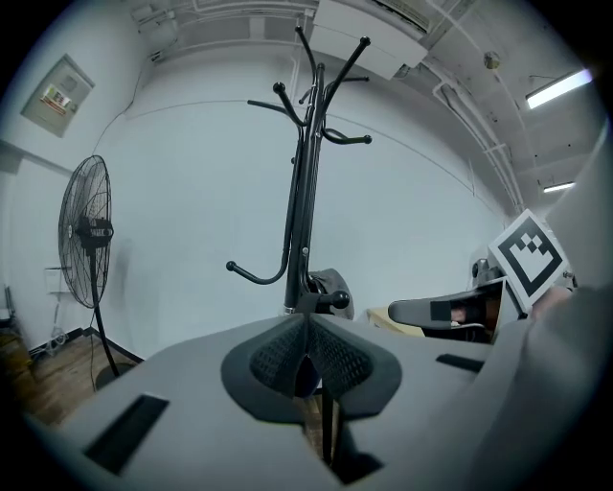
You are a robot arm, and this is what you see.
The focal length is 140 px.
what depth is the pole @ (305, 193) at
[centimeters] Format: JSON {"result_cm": 27.8}
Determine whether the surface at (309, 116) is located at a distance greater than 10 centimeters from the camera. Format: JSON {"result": true}
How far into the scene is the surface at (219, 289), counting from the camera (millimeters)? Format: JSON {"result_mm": 766}
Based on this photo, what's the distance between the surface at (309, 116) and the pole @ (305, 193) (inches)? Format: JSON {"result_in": 7.8}
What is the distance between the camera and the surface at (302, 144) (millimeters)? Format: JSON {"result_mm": 289}
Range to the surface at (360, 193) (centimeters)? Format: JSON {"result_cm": 98.7}
